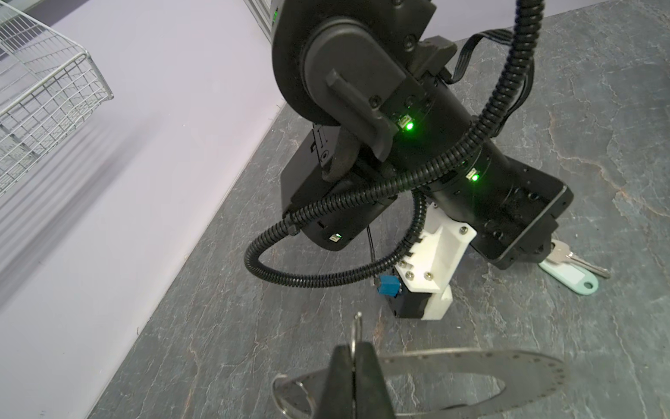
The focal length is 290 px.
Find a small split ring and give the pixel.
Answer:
(294, 398)

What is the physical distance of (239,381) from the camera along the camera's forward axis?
361mm

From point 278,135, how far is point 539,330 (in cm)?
58.1

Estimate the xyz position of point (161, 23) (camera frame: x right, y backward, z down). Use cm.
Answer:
(-32.4, -54.6, -32.6)

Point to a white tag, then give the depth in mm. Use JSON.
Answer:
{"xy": [570, 275], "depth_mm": 253}

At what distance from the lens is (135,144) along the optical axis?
0.523 metres

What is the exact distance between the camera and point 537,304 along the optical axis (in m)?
0.256

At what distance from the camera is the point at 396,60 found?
0.389 feet

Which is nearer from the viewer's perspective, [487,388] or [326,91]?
[326,91]

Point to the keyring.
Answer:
(489, 372)

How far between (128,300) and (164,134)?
0.920 ft

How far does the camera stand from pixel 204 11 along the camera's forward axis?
60.9cm

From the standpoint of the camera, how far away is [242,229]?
0.529 metres

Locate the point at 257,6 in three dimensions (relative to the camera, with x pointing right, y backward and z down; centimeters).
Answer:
(-18.6, -69.4, -46.0)

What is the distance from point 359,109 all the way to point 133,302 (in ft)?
1.871

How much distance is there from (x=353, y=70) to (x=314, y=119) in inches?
1.20

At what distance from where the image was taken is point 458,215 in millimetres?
205

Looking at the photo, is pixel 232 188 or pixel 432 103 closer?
pixel 432 103

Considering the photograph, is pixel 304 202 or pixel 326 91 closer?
pixel 326 91

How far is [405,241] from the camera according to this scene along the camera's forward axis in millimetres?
229
